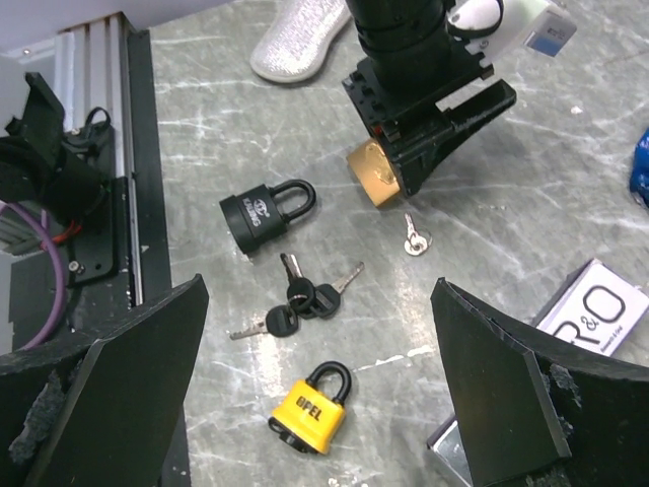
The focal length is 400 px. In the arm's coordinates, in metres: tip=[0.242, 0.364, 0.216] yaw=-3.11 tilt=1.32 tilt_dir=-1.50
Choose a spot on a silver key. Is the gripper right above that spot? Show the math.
Silver key: at (341, 283)
Spot straight below the gripper: (361, 366)
Error right in the image ≈ -0.016 m
Error up in the image ≈ 0.073 m
Image right, in the arm's axes = (cos(yaw), sin(yaw)) = (cos(-3.11), sin(-3.11)) = (-1.000, -0.032)
Image up, in the arm's axes = (-sin(yaw), cos(yaw)) = (0.032, -1.000)
Move = error right × image right + error up × image up = -0.016 × (-1.000, -0.032) + 0.073 × (0.032, -1.000) = (0.018, -0.072) m
Target = tip + move = (0.242, 0.364) + (0.018, -0.072) = (0.260, 0.292) m
Length of the move = √(0.018² + (-0.072)²) = 0.074 m
Lined up (within 0.02 m)? 0.074 ≥ 0.02, so no
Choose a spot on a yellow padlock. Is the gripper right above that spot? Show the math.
Yellow padlock: at (307, 420)
Spot straight below the gripper: (361, 366)
Error right in the image ≈ -0.038 m
Error up in the image ≈ -0.041 m
Image right, in the arm's axes = (cos(yaw), sin(yaw)) = (cos(-3.11), sin(-3.11)) = (-1.000, -0.032)
Image up, in the arm's axes = (-sin(yaw), cos(yaw)) = (0.032, -1.000)
Move = error right × image right + error up × image up = -0.038 × (-1.000, -0.032) + (-0.041) × (0.032, -1.000) = (0.037, 0.042) m
Target = tip + move = (0.242, 0.364) + (0.037, 0.042) = (0.279, 0.406) m
Length of the move = √(0.037² + 0.042²) = 0.056 m
Lined up (within 0.02 m)? 0.056 ≥ 0.02, so no
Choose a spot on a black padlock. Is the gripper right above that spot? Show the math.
Black padlock: at (256, 220)
Spot straight below the gripper: (361, 366)
Error right in the image ≈ -0.091 m
Error up in the image ≈ 0.127 m
Image right, in the arm's axes = (cos(yaw), sin(yaw)) = (cos(-3.11), sin(-3.11)) = (-1.000, -0.032)
Image up, in the arm's axes = (-sin(yaw), cos(yaw)) = (0.032, -1.000)
Move = error right × image right + error up × image up = -0.091 × (-1.000, -0.032) + 0.127 × (0.032, -1.000) = (0.095, -0.124) m
Target = tip + move = (0.242, 0.364) + (0.095, -0.124) = (0.337, 0.240) m
Length of the move = √(0.095² + (-0.124)²) = 0.156 m
Lined up (within 0.02 m)? 0.156 ≥ 0.02, so no
